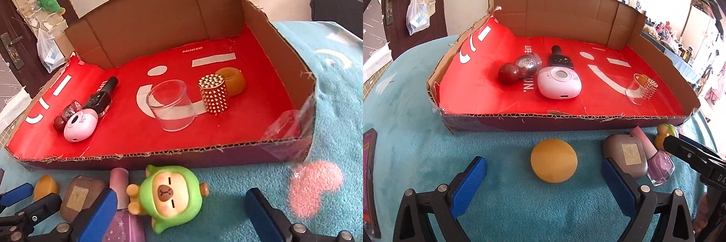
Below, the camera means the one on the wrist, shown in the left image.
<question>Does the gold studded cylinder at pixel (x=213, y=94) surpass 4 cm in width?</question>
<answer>no</answer>
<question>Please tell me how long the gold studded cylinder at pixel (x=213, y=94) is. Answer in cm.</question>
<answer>~3.8 cm</answer>
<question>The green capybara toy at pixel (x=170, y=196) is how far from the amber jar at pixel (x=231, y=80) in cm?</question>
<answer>~12.8 cm</answer>
